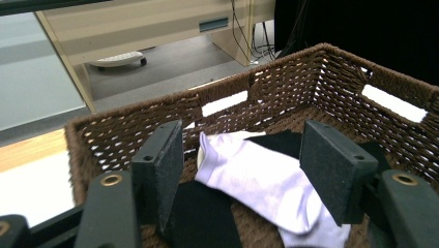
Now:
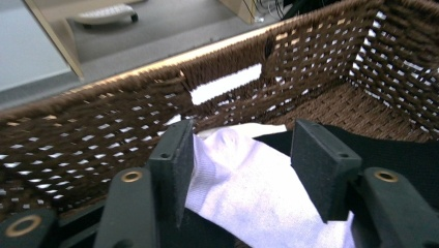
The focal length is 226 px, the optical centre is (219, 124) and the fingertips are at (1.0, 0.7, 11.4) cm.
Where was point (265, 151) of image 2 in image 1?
[251, 145]
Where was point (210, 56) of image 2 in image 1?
[214, 84]
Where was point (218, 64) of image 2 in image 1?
[219, 90]
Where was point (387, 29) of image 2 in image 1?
[330, 69]
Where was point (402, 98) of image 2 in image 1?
[347, 114]
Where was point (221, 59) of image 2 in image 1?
[220, 86]
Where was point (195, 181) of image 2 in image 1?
[204, 162]
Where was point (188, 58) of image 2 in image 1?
[200, 86]
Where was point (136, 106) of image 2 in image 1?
[168, 115]
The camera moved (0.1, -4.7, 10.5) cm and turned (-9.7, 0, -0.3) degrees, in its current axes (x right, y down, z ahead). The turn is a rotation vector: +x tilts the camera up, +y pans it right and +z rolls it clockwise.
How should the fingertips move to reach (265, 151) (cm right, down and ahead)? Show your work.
Match in image 1: (251, 145)
Lens distortion: small
With the camera's turn undone = (251, 145) rotated by (9.7, 0, 0.3) degrees = (251, 107)
Parallax in y = 107 - 151 = -44 px
Pixels from centre = 107 - 124 = -17 px
Depth = (focal length * move down - pixels from centre * move ahead) / parallax = (226 * (-4.7) - (-17) * 10.5) / (-44) = (-1062.2 - (-178.5)) / (-44) = -883.7 / (-44) = 20.1 cm
Right of the camera = (x - centre x) * depth / focal length = (265 - 219) * 20.1 / 226 = 4.1 cm
Down from the camera = (y - centre y) * depth / focal length = (151 - 124) * 20.1 / 226 = 2.4 cm
Offset = (right, down, depth) - fingertips = (4.1, 2.4, 20.1) - (1.0, 0.7, 11.4) = (3.1, 1.7, 8.7) cm
Between the fingers? no
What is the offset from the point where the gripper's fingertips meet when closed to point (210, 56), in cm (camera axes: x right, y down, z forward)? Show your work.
Match in image 1: (214, 84)
Lens distortion: small, but the point shifts too little to triangulate reliably
Depth by eye ~ 18.1 cm
Right of the camera = (x - centre x) * depth / focal length = (210 - 219) * 18.1 / 226 = -0.7 cm
Down from the camera = (y - centre y) * depth / focal length = (56 - 124) * 18.1 / 226 = -5.4 cm
Offset = (right, down, depth) - fingertips = (-0.7, -5.4, 18.1) - (1.0, 0.7, 11.4) = (-1.7, -6.1, 6.7) cm
Between the fingers? no
